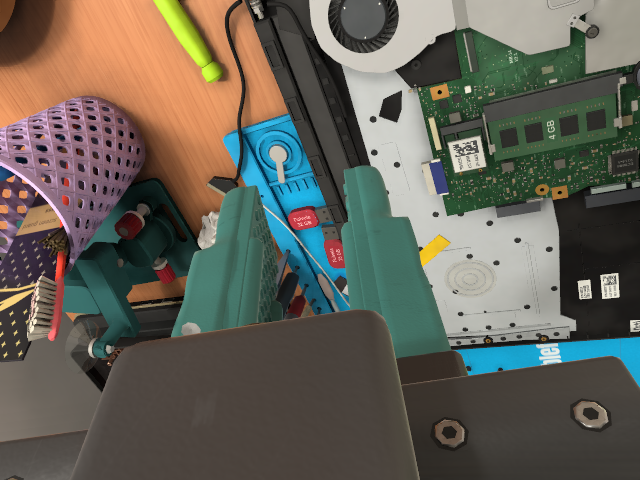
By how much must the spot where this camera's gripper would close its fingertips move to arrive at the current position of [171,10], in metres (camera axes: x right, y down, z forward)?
(-0.087, -0.131, 0.152)

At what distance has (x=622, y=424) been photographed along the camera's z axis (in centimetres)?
6.3

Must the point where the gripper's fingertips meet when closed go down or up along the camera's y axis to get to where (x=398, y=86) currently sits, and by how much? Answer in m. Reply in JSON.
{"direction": "up", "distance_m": 0.085}

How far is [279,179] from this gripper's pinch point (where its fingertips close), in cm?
21.8

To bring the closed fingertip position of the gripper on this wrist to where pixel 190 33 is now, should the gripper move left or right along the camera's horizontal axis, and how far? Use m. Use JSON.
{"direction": "left", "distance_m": 0.077}

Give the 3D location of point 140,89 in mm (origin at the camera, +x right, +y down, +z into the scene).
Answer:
(-127, -106, 360)

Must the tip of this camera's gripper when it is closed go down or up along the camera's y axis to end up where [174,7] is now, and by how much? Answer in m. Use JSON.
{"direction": "up", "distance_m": 0.134}

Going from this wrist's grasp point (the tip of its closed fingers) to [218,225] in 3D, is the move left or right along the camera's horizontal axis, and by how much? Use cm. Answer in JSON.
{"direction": "left", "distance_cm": 2.4}

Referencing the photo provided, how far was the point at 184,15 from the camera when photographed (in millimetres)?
314

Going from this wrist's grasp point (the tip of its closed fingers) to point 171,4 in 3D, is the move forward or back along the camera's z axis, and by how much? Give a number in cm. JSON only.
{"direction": "forward", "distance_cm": 15.1}

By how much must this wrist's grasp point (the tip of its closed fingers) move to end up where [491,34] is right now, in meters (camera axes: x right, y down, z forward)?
(0.096, -0.103, 0.117)

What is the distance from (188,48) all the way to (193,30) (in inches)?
0.44

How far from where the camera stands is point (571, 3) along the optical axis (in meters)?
0.258

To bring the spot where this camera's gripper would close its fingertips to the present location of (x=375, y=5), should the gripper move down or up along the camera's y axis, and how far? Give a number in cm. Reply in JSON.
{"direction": "up", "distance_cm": 12.0}

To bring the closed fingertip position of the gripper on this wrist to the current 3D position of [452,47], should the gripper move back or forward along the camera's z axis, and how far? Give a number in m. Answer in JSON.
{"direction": "forward", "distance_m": 0.130}

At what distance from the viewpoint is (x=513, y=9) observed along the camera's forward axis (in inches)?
10.46

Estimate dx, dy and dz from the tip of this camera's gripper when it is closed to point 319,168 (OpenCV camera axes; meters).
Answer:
(0.003, -0.041, 0.191)

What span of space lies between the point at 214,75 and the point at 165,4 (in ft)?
0.160

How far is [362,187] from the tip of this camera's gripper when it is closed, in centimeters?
2.7
